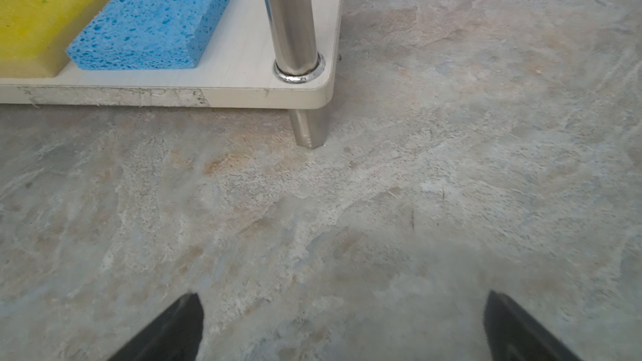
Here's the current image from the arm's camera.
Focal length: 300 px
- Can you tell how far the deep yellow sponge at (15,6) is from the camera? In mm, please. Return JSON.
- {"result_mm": 198}
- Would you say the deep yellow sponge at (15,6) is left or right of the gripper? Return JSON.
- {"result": "left"}
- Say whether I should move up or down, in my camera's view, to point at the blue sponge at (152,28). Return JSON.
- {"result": "up"}
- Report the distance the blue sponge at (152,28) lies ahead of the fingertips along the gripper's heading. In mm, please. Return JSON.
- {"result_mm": 134}
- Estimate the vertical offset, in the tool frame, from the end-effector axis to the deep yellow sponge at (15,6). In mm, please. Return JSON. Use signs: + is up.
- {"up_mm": 73}
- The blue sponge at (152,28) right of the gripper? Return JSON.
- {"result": false}
